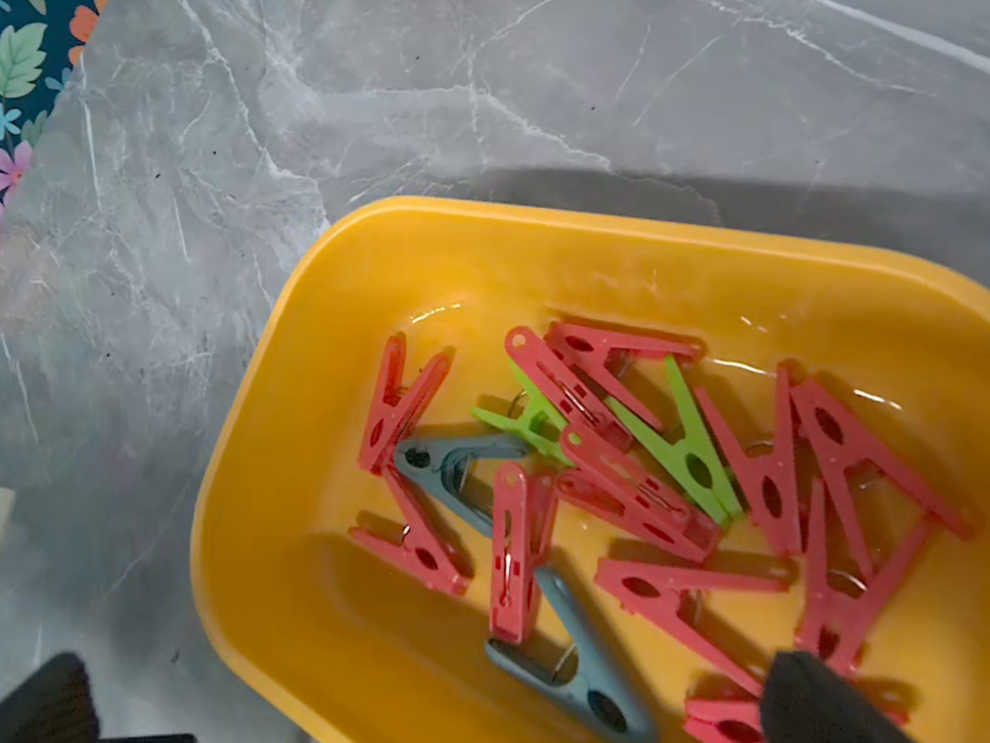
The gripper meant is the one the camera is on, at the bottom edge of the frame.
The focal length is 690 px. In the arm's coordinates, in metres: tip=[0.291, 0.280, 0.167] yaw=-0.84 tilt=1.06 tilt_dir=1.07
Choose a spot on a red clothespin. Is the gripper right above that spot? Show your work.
Red clothespin: at (398, 405)
Where the gripper would land: (670, 699)
Offset right in the picture: about -0.092 m
Offset up in the picture: about 0.101 m
Picture right, in the arm's axes = (cos(yaw), sin(yaw)) = (cos(-0.84), sin(-0.84)) = (0.667, -0.745)
Picture up, in the arm's axes = (-sin(yaw), cos(yaw)) = (0.745, 0.667)
Move = offset right * picture right + offset up * picture up = -0.092 * (0.667, -0.745) + 0.101 * (0.745, 0.667) = (0.014, 0.136) m
New position = tip + move = (0.291, 0.280) + (0.014, 0.136) = (0.305, 0.416) m
Length of the move = sqrt(0.014^2 + 0.136^2) = 0.137 m
Lined up (within 0.02 m)? 0.137 >= 0.02, so no
